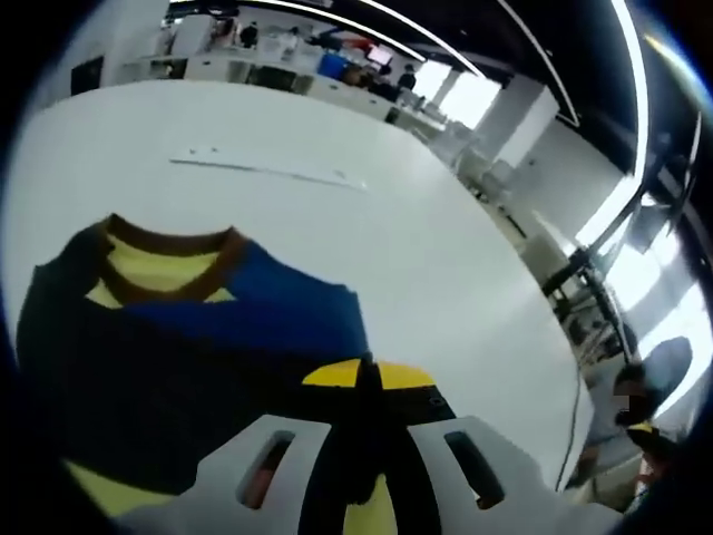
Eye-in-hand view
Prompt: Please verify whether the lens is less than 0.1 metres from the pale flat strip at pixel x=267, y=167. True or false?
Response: False

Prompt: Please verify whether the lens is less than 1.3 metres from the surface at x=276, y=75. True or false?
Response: False

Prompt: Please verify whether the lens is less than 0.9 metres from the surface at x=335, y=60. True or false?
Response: False

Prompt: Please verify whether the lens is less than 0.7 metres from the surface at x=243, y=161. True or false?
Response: True

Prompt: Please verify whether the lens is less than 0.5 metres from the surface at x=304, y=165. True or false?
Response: True

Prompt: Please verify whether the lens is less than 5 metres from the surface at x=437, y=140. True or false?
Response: True

